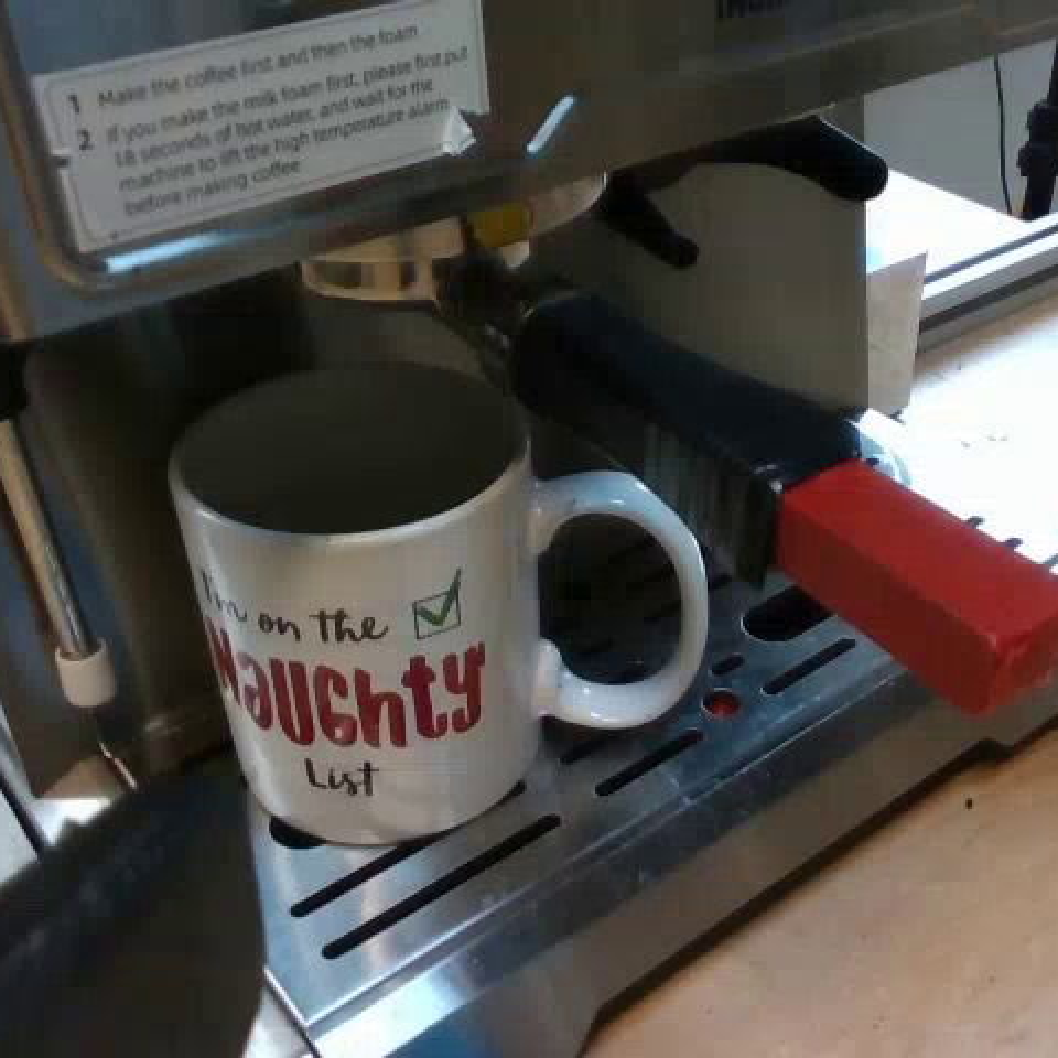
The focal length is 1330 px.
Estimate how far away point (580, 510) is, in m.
0.32
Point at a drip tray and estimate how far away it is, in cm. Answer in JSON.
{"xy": [483, 937], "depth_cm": 31.8}
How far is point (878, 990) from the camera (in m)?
0.37
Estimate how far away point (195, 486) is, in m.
0.30
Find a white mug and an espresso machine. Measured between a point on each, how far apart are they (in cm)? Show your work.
White mug: at (426, 688), depth ≈ 31.1 cm
Espresso machine: at (206, 199), depth ≈ 19.7 cm
Difference across the image ≈ 8.4 cm
Depth difference = 31.1 - 19.7 = 11.4 cm
Total distance = √(difference across the image² + depth difference²) = √(8.4² + 11.4²) = 14.2 cm
